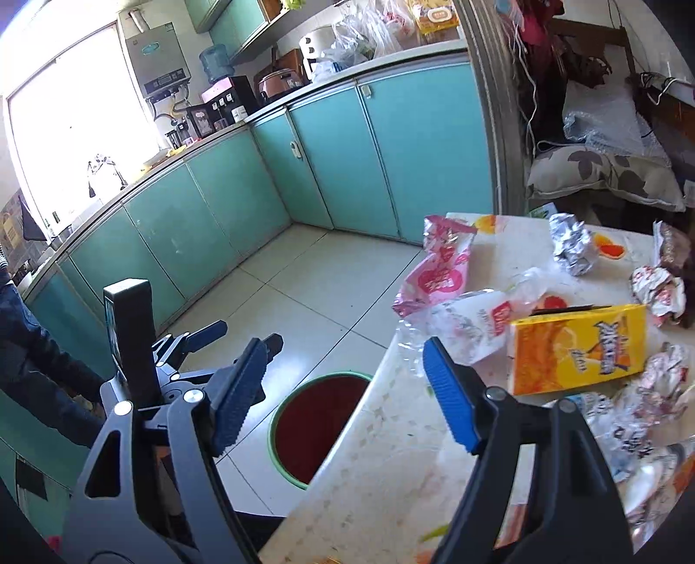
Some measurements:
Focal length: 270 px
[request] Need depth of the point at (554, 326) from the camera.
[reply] Around 15 centimetres.
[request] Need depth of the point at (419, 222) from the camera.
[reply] Around 102 centimetres.
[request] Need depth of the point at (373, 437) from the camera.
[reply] Around 19 centimetres.
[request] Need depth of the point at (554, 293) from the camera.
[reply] Around 23 centimetres.
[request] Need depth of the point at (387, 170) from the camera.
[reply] Around 95 centimetres.
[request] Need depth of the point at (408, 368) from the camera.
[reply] Around 23 centimetres.
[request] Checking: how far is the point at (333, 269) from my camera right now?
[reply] Around 121 centimetres.
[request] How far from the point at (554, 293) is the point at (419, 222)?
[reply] Around 82 centimetres.
